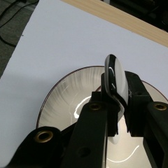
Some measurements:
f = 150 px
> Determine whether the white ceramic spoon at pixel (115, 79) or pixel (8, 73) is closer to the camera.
The white ceramic spoon at pixel (115, 79)
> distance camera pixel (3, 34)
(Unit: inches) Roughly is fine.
43 in
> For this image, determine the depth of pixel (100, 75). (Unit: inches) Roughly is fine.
9 in
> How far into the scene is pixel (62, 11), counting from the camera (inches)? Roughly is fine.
12 in
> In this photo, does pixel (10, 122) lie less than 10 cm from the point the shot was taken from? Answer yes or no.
No
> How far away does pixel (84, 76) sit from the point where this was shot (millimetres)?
215 mm
